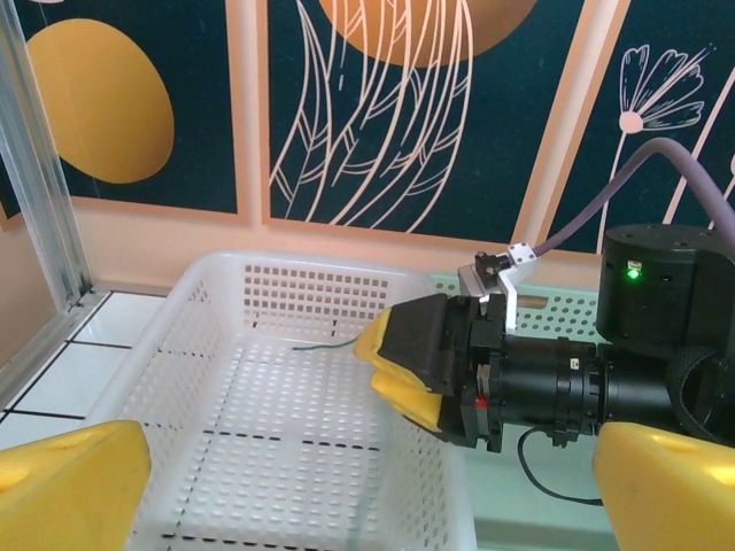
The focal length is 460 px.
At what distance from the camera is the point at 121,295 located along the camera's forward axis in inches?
23.51

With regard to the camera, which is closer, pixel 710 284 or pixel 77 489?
pixel 77 489

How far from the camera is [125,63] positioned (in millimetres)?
483

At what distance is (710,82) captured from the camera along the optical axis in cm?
46.4

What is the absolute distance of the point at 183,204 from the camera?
0.571m

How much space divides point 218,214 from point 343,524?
0.388 meters

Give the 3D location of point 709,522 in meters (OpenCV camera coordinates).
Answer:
(0.049, 0.035, 0.065)

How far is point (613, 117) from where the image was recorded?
0.488 metres

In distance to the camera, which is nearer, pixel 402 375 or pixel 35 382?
pixel 402 375

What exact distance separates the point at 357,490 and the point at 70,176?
50.2 cm

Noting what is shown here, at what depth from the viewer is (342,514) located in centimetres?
37.9

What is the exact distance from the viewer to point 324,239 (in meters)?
0.587

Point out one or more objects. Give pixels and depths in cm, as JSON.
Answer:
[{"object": "white basket", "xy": [231, 287], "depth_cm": 51.8}]

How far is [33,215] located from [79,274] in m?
0.104

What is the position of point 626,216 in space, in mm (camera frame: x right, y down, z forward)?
(318, -75, 549)

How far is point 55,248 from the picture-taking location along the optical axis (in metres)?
0.585

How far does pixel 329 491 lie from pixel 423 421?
0.143 meters

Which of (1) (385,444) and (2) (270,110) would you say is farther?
(2) (270,110)
